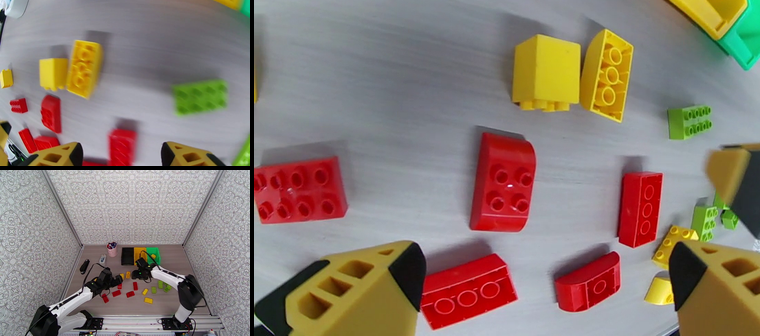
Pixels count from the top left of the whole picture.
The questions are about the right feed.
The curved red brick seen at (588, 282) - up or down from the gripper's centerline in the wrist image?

down

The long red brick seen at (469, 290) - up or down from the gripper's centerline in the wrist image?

down

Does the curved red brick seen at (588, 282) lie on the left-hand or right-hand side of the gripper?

right

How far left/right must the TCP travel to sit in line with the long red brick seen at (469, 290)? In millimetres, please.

left 44 millimetres

